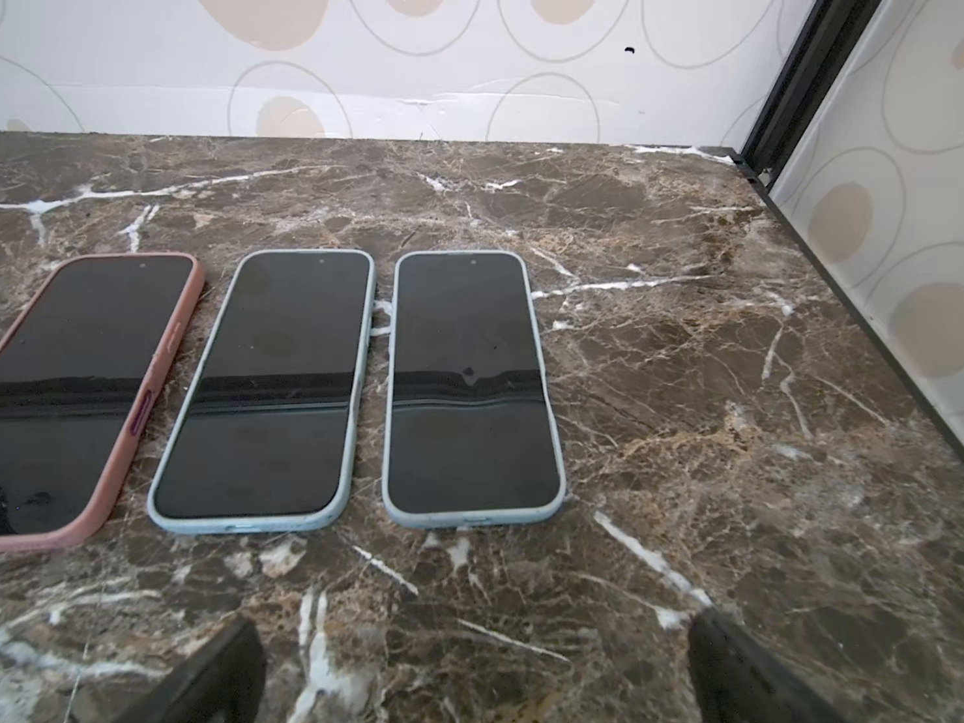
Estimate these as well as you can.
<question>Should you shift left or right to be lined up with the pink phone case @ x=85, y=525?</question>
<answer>left</answer>
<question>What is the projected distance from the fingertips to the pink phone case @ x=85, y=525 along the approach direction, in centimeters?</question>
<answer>6.4 cm</answer>
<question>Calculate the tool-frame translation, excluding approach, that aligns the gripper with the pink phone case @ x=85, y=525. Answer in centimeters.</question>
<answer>left: 14.6 cm, down: 2.9 cm</answer>
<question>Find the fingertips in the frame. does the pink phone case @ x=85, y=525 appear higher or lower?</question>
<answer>higher</answer>
